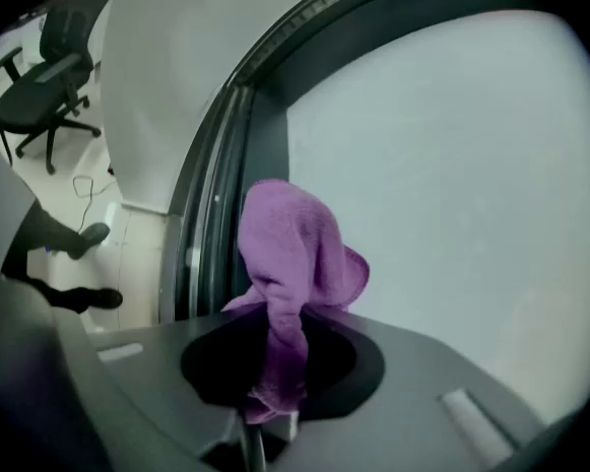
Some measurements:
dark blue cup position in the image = Not in view
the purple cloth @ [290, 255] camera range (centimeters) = 9.6
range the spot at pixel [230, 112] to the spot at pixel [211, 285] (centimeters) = 15.8
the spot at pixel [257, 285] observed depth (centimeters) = 9.7
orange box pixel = Not visible
